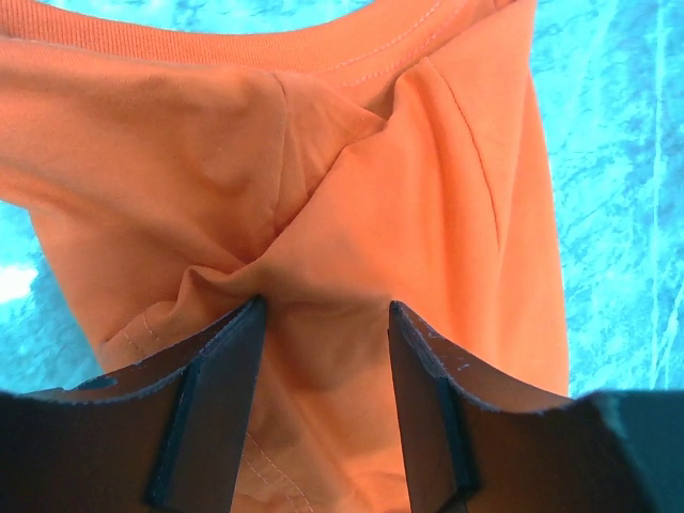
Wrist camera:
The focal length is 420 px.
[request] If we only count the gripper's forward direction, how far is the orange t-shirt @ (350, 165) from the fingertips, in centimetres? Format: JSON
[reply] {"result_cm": 4.4}
